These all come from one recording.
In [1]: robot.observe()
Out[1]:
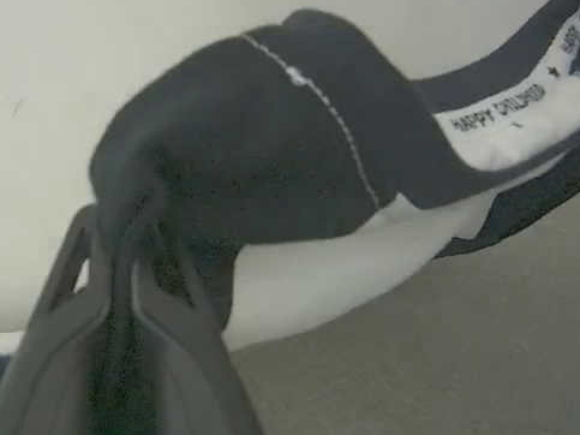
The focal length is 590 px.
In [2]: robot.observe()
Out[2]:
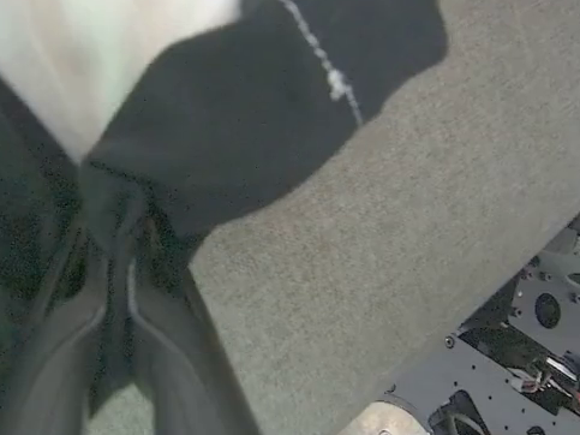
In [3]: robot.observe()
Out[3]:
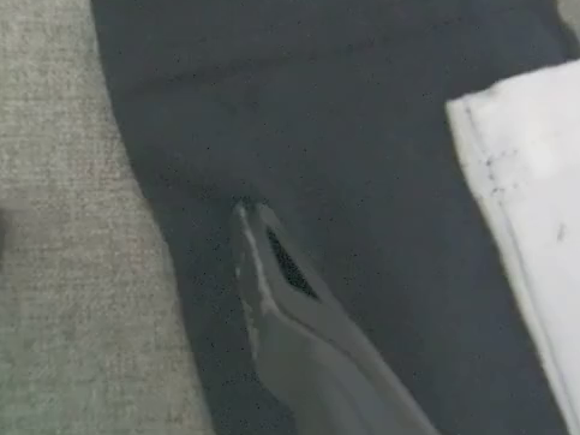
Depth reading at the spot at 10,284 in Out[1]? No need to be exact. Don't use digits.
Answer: Seventeen inches
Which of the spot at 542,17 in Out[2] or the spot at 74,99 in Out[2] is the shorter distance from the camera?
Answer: The spot at 74,99 in Out[2]
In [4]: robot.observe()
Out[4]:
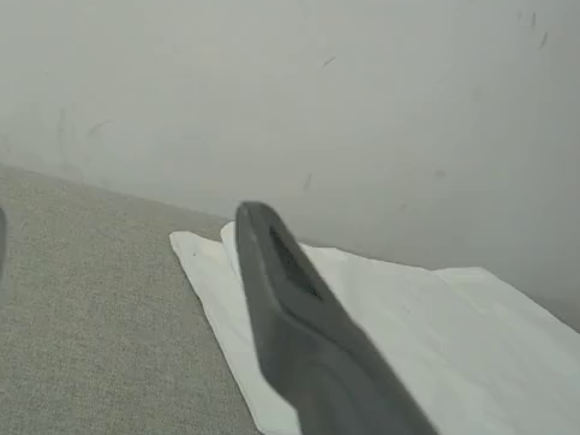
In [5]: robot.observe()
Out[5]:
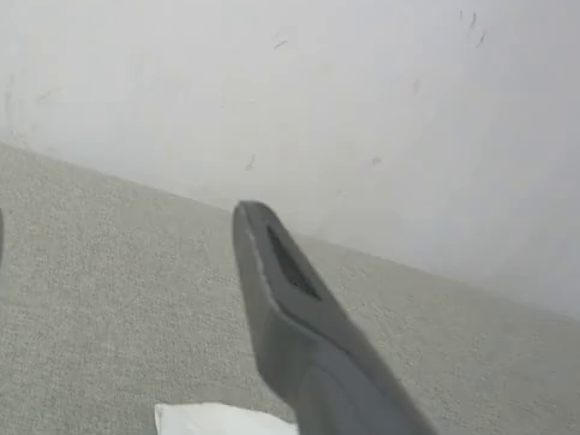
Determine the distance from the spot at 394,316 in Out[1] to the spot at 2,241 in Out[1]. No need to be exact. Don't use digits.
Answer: Eleven inches
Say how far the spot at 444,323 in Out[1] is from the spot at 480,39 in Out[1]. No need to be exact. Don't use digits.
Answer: Fourteen inches
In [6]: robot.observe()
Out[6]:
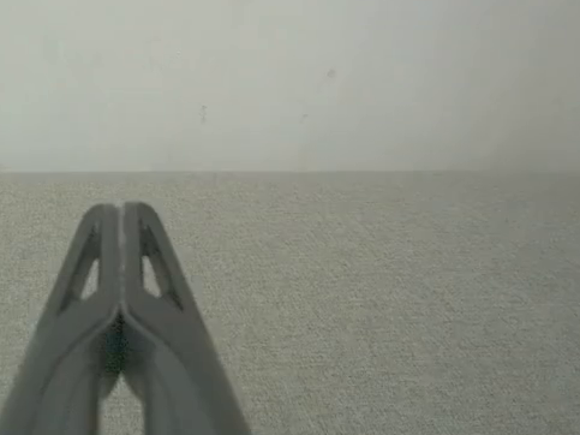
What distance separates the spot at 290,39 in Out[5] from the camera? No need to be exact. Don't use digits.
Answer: Twenty-two inches
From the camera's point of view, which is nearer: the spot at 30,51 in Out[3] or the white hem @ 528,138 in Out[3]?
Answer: The spot at 30,51 in Out[3]
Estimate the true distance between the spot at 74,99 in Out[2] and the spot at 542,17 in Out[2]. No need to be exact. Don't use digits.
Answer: Six inches
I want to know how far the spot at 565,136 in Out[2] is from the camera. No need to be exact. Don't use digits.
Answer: Nine inches
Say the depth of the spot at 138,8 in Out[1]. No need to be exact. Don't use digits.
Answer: Fifteen inches
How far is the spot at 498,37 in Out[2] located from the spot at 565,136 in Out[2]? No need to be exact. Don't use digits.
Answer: Two inches
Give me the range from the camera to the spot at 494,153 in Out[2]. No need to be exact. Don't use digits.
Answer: Eight inches
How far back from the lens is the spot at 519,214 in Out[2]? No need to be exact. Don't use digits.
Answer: Eight inches
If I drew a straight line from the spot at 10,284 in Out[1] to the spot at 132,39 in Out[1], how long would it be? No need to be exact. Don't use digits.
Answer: Eight inches
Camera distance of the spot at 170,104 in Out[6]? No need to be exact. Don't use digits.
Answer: Twenty-two inches
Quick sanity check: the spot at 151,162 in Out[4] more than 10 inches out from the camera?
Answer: Yep
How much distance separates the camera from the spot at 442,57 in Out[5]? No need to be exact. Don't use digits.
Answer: Twenty-four inches
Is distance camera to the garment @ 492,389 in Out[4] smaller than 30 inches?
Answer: Yep
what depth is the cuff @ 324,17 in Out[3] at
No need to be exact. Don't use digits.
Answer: Five inches
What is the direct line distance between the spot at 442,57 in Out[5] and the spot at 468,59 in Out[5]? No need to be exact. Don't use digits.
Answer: One inch
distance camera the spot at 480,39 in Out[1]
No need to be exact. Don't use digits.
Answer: Twenty-six inches
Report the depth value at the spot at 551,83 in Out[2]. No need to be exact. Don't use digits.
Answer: Eight inches
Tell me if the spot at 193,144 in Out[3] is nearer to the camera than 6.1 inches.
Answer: Yep
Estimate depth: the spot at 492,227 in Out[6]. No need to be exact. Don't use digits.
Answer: Sixteen inches
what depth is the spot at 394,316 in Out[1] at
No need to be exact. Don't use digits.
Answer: Sixteen inches
